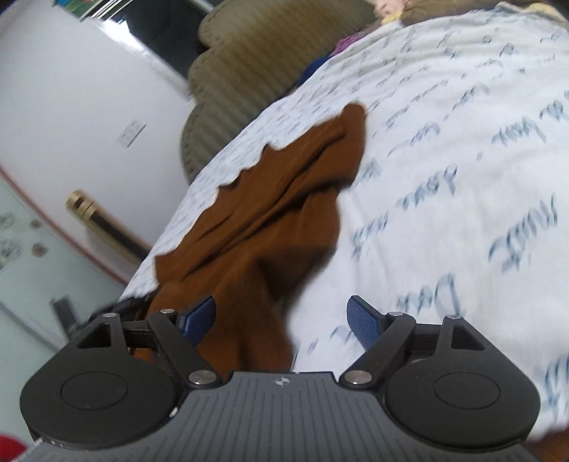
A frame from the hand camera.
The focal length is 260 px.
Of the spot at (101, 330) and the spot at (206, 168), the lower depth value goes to the spot at (101, 330).
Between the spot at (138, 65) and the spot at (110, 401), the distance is 70.3 inches.
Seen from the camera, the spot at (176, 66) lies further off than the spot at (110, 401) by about 50.6 inches.
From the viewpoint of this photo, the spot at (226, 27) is 49.1 inches away.
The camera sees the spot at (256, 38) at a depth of 52.4 inches.
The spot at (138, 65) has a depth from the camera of 46.8 inches.
